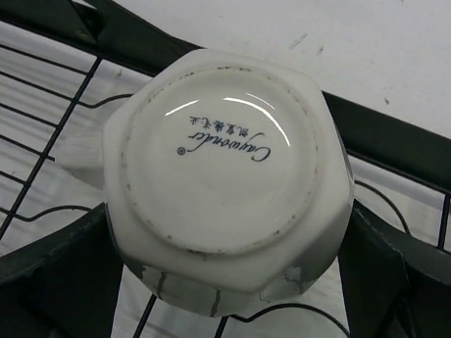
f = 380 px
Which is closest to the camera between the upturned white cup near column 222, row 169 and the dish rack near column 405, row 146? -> Going with the upturned white cup.
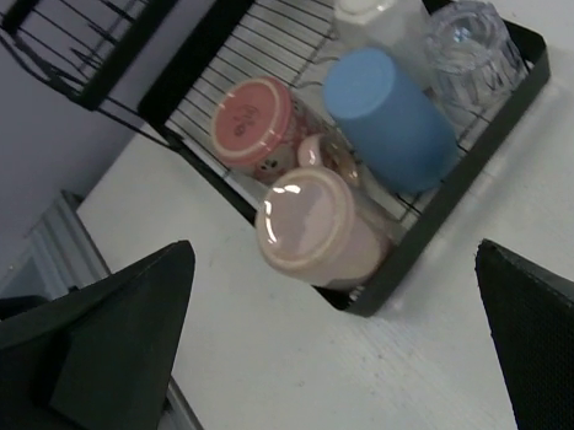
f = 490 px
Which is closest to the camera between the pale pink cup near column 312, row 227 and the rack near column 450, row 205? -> Going with the pale pink cup.
